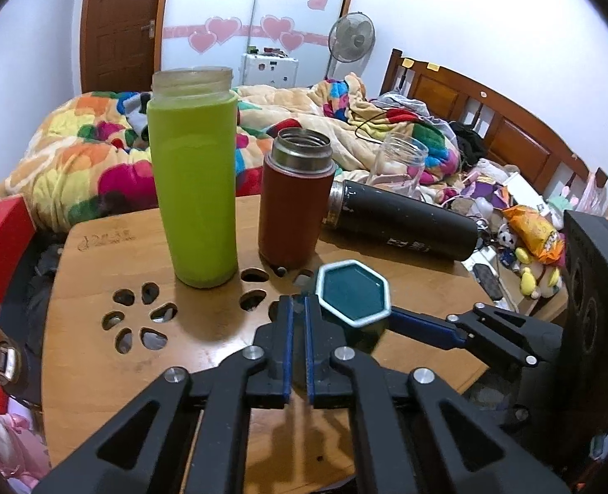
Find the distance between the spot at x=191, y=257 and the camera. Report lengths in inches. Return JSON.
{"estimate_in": 7.5}
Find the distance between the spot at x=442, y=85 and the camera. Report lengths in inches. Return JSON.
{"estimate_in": 41.0}
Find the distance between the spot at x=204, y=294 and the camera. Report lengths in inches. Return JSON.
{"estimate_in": 8.4}
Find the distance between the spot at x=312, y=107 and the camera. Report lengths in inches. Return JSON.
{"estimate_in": 34.6}
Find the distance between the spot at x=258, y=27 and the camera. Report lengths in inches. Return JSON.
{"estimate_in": 55.3}
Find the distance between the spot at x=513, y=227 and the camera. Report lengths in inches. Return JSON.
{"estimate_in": 24.0}
